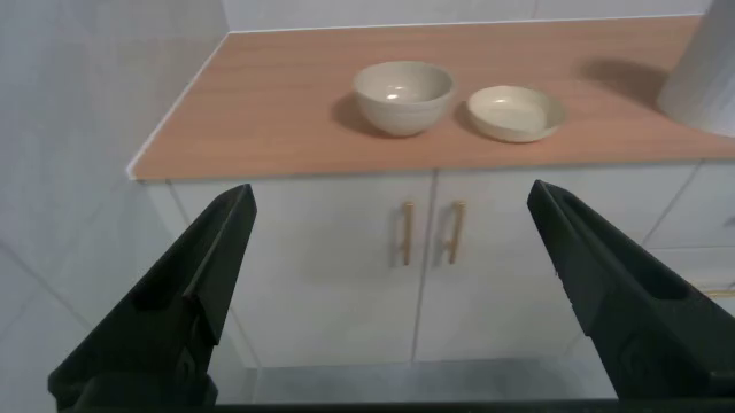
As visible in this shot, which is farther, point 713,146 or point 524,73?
point 524,73

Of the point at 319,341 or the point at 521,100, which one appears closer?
the point at 521,100

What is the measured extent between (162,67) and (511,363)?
109.2 centimetres

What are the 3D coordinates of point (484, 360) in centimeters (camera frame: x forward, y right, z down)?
(106.4, 33.8, 43.1)

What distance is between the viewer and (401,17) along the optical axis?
906mm

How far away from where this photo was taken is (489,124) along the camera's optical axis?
0.516m

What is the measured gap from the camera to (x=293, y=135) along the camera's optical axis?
52.5 centimetres

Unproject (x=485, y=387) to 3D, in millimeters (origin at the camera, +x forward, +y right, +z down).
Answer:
(1017, 327, 485)

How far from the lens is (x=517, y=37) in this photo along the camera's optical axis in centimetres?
84.6

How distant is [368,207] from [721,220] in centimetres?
61.1

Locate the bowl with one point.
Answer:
(401, 94)

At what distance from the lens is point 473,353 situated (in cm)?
100.7

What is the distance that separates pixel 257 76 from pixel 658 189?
695 mm

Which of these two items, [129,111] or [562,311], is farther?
[562,311]

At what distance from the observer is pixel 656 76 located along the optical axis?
2.314 feet

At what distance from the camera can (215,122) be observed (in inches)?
21.71

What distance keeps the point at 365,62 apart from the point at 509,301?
1.882 feet

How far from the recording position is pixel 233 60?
73.6 centimetres
